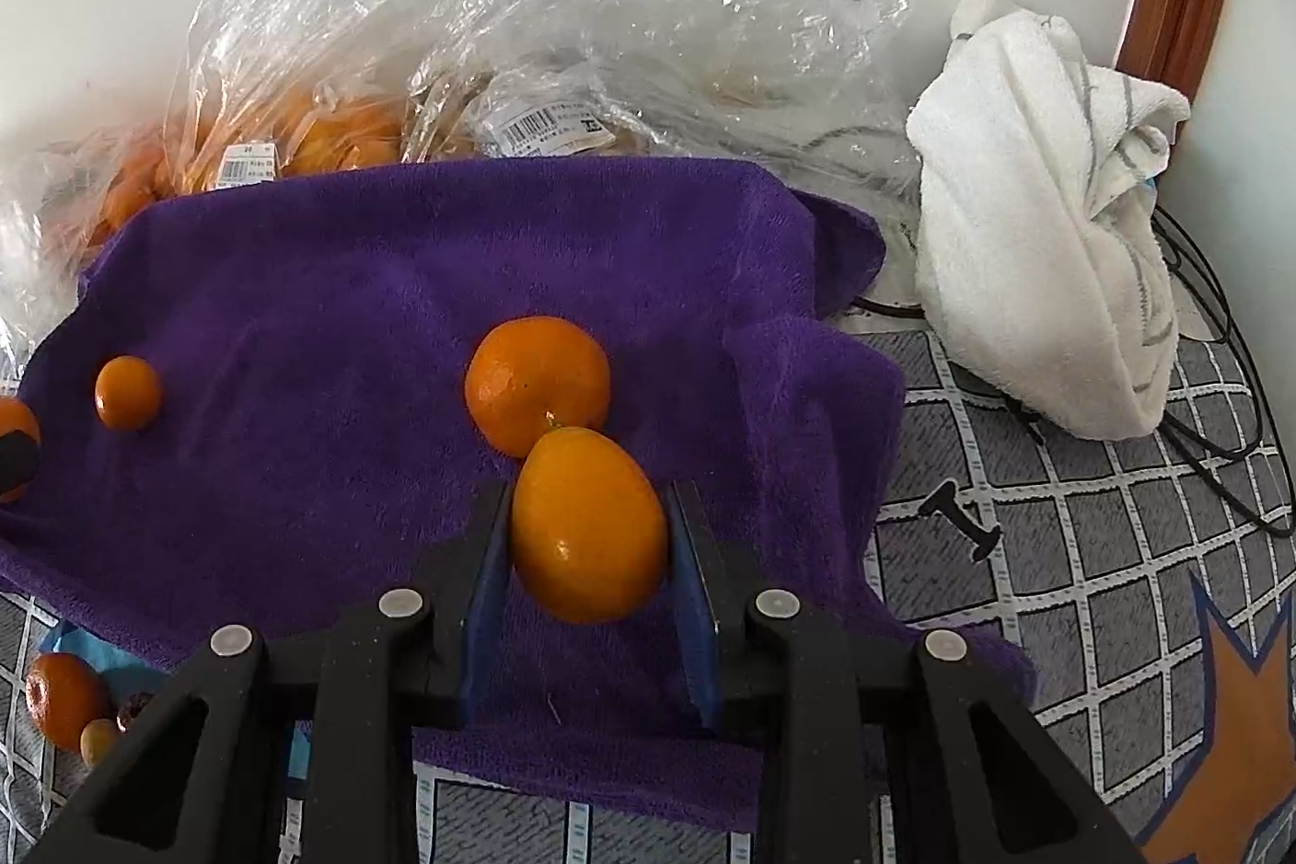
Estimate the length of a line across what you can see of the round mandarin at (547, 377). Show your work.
Actual span ≈ 4.2 cm
Opposite edges: (468, 409), (606, 354)
Span in the image = sqrt((606 - 468)^2 + (409 - 354)^2) = 149 px
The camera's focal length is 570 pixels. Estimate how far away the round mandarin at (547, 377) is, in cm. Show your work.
Depth = focal length * actual span / span in the image = 570 * 4.2 / 149 = 16.1 cm
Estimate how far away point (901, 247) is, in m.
0.22
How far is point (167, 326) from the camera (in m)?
0.23
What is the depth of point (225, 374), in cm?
20.6
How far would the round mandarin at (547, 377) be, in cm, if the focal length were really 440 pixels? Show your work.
Depth = focal length * actual span / span in the image = 440 * 4.2 / 149 = 12.4 cm
